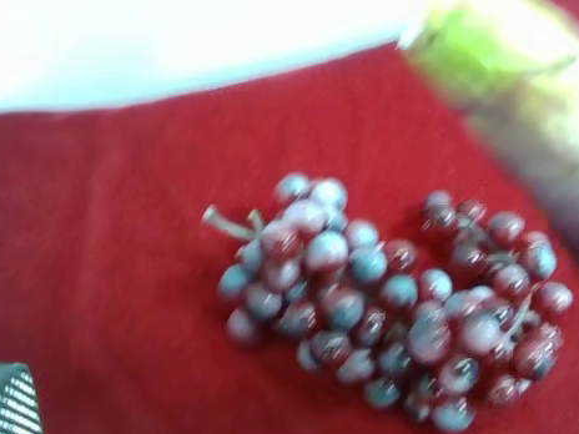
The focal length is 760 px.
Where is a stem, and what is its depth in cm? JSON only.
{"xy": [212, 217], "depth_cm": 36.7}
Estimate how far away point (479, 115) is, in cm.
18.6
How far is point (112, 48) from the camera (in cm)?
47.0
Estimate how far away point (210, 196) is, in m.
0.424
